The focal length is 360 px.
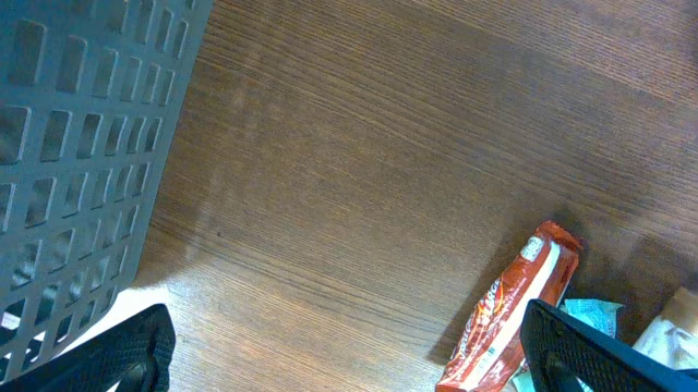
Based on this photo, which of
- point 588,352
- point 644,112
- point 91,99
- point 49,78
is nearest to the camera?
point 588,352

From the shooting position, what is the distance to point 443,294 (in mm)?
321

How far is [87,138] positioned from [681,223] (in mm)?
451

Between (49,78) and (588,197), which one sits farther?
(588,197)

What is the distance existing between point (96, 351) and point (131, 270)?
0.311m

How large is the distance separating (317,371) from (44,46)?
12.59 inches

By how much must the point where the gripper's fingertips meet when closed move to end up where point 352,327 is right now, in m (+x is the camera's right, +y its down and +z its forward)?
(0.003, 0.089, 0.238)

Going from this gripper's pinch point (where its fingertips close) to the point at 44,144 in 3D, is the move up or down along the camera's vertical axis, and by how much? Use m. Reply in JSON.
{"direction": "up", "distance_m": 0.063}

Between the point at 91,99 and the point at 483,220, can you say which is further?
the point at 483,220

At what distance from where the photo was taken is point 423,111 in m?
0.302

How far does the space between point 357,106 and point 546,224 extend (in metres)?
0.188

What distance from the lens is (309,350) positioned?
0.340 meters

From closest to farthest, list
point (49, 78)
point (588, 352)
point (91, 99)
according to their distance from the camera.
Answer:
point (588, 352), point (49, 78), point (91, 99)

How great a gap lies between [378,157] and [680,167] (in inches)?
9.77

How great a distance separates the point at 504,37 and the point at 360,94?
12.6 cm

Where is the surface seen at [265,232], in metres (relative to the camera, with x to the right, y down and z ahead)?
(-0.079, 0.033, 0.328)

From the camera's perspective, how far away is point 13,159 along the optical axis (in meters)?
0.176

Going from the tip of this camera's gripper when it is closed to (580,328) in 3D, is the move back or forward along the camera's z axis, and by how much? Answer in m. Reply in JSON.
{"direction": "back", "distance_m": 0.017}

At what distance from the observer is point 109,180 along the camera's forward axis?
0.251m

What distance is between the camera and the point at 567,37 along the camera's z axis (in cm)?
28.4

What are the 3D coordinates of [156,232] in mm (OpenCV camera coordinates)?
(-186, 34, 338)

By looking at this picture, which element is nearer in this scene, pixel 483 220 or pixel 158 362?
pixel 158 362

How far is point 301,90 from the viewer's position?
0.308 meters

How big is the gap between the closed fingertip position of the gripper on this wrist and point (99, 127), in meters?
0.214

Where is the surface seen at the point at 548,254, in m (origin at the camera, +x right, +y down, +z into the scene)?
(0.158, 0.046, 0.282)

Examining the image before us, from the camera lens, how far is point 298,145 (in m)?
0.315

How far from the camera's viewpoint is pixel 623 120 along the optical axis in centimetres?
28.8
